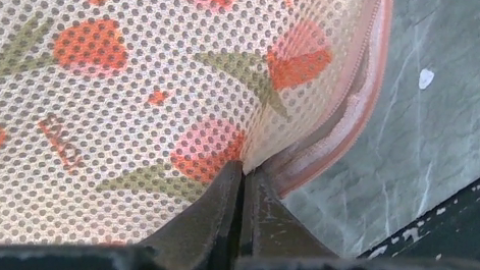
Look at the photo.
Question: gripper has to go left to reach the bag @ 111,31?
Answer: Yep

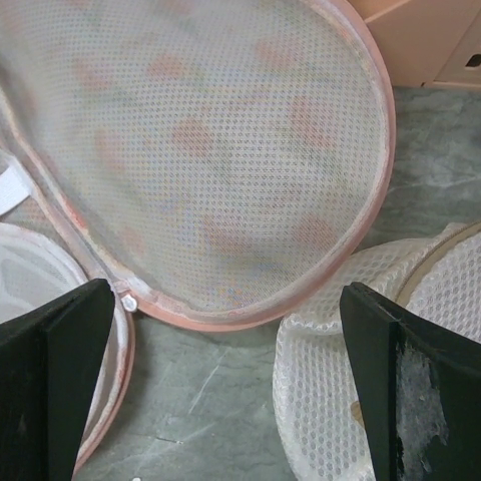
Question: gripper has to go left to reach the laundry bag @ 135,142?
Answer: Yep

